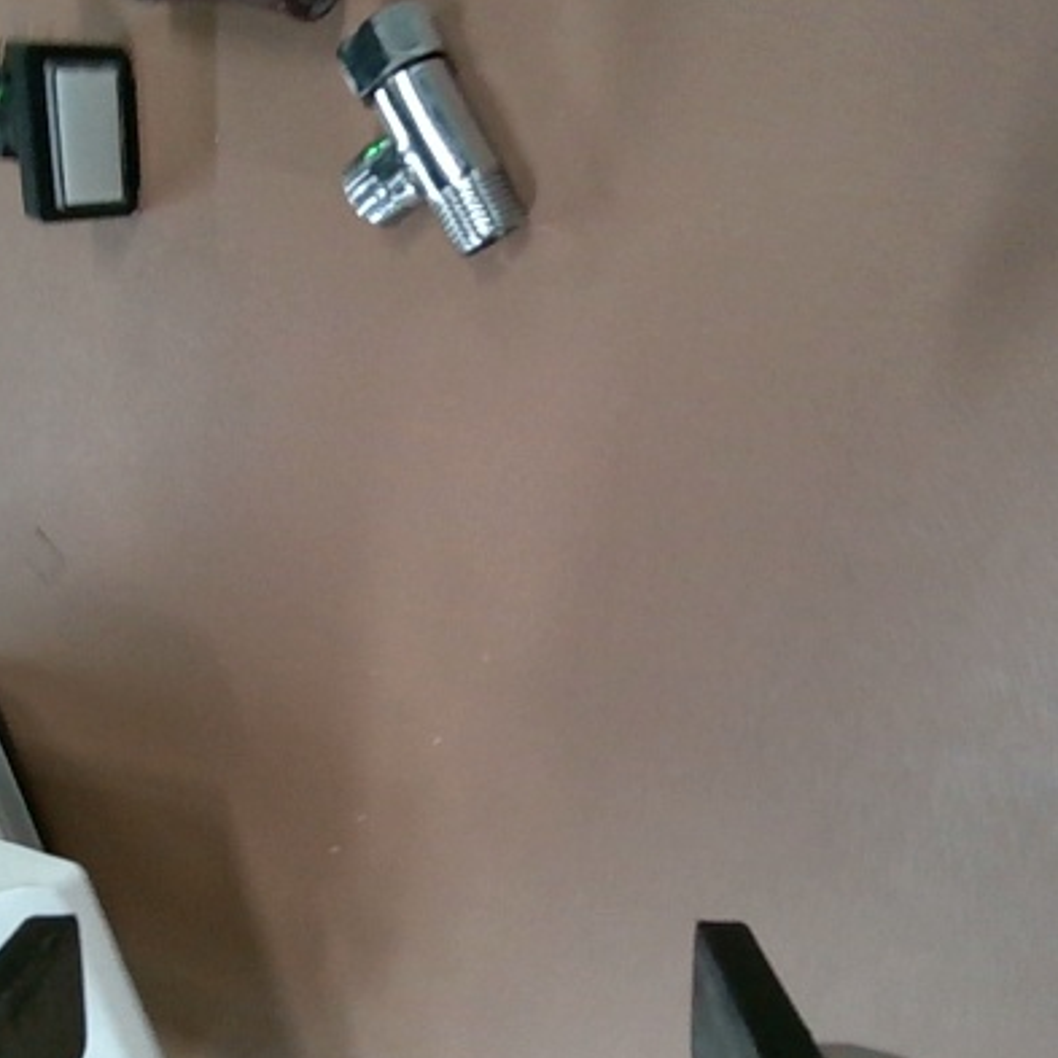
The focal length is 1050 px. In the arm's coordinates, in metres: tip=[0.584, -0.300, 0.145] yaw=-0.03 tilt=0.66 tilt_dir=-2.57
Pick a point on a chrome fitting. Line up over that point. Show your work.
Chrome fitting: pixel (434, 130)
Going straight down, the gripper lands at: (713, 608)
Error right in the image ≈ -0.074 m
Error up in the image ≈ 0.119 m
Image right, in the arm's axes = (cos(yaw), sin(yaw)) = (cos(-0.03), sin(-0.03)) = (1.000, -0.030)
Image up, in the arm's axes = (-sin(yaw), cos(yaw)) = (0.030, 1.000)
Move = error right × image right + error up × image up = -0.074 × (1.000, -0.030) + 0.119 × (0.030, 1.000) = (-0.070, 0.121) m
Target = tip + move = (0.584, -0.300) + (-0.070, 0.121) = (0.514, -0.179) m
Distance to move = √((-0.070)² + 0.121²) = 0.140 m
Lined up before moving (within 0.02 m)? 0.140 ≥ 0.02, so no
